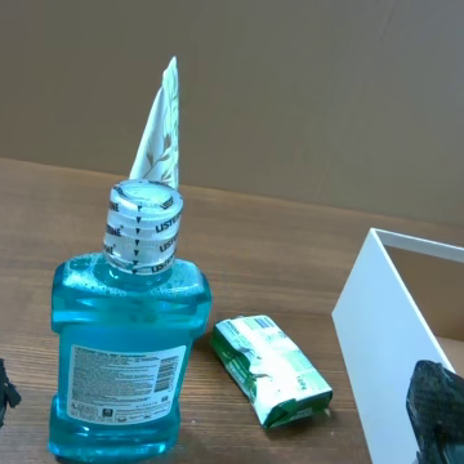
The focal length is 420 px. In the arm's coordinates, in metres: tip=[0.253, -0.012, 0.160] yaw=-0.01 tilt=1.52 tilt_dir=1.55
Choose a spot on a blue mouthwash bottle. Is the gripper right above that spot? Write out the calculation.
Blue mouthwash bottle: pixel (119, 355)
Spot straight below the gripper: below the image
Offset right in the image ~ -0.027 m
Offset up in the image ~ 0.077 m
Image right, in the arm's axes = (cos(yaw), sin(yaw)) = (cos(-0.01), sin(-0.01)) = (1.000, -0.010)
Image up, in the arm's axes = (-sin(yaw), cos(yaw)) = (0.010, 1.000)
Move = offset right * image right + offset up * image up = -0.027 * (1.000, -0.010) + 0.077 * (0.010, 1.000) = (-0.026, 0.077) m
New position = tip + move = (0.253, -0.012) + (-0.026, 0.077) = (0.227, 0.065) m
Distance to move = sqrt((-0.026)**2 + 0.077**2) = 0.081 m
Lined up (within 0.02 m)? 0.081 >= 0.02, so no
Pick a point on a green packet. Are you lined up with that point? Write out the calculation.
Green packet: pixel (272, 369)
Spot straight below the gripper: below the image
Offset right in the image ~ 0.076 m
Offset up in the image ~ 0.147 m
Image right, in the arm's axes = (cos(yaw), sin(yaw)) = (cos(-0.01), sin(-0.01)) = (1.000, -0.010)
Image up, in the arm's axes = (-sin(yaw), cos(yaw)) = (0.010, 1.000)
Move = offset right * image right + offset up * image up = 0.076 * (1.000, -0.010) + 0.147 * (0.010, 1.000) = (0.077, 0.146) m
New position = tip + move = (0.253, -0.012) + (0.077, 0.146) = (0.330, 0.134) m
Distance to move = sqrt(0.077**2 + 0.146**2) = 0.165 m
Lined up (within 0.02 m)? 0.165 >= 0.02, so no
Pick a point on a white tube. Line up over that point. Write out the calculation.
White tube: pixel (160, 129)
Spot straight below the gripper: below the image
Offset right in the image ~ -0.031 m
Offset up in the image ~ 0.188 m
Image right, in the arm's axes = (cos(yaw), sin(yaw)) = (cos(-0.01), sin(-0.01)) = (1.000, -0.010)
Image up, in the arm's axes = (-sin(yaw), cos(yaw)) = (0.010, 1.000)
Move = offset right * image right + offset up * image up = -0.031 * (1.000, -0.010) + 0.188 * (0.010, 1.000) = (-0.029, 0.188) m
New position = tip + move = (0.253, -0.012) + (-0.029, 0.188) = (0.224, 0.176) m
Distance to move = sqrt((-0.029)**2 + 0.188**2) = 0.190 m
Lined up to begin with (within 0.02 m)? 0.190 >= 0.02, so no
